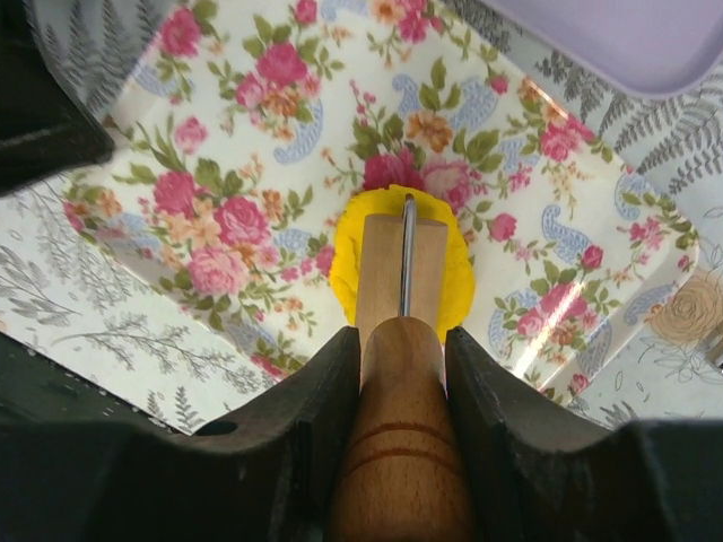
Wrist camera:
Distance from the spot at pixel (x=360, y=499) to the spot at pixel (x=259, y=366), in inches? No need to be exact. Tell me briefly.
Close to 8in.

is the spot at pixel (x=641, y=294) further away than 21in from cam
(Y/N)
N

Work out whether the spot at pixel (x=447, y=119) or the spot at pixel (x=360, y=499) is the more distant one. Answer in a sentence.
My answer is the spot at pixel (x=447, y=119).

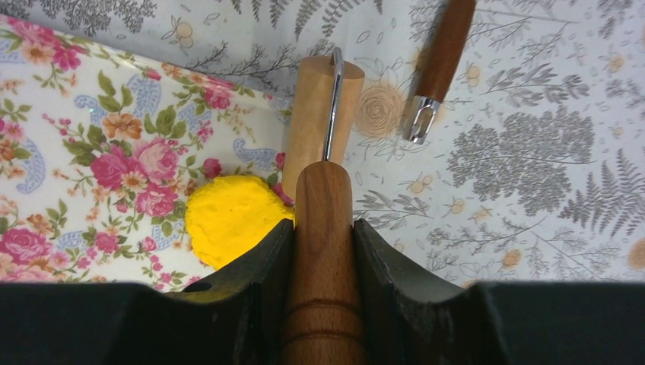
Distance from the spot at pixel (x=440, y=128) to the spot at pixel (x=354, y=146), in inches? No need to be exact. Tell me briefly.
Close to 3in.

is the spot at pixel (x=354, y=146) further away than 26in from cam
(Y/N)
N

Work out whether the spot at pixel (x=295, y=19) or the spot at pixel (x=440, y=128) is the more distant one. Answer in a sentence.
My answer is the spot at pixel (x=440, y=128).

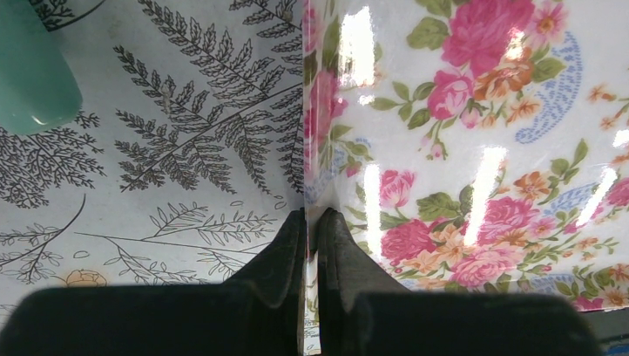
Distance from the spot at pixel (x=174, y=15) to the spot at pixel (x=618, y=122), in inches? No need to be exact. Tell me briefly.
Close to 6in.

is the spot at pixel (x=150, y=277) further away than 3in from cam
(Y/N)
Y

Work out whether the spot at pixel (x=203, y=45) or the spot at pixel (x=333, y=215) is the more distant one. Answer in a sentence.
My answer is the spot at pixel (x=333, y=215).

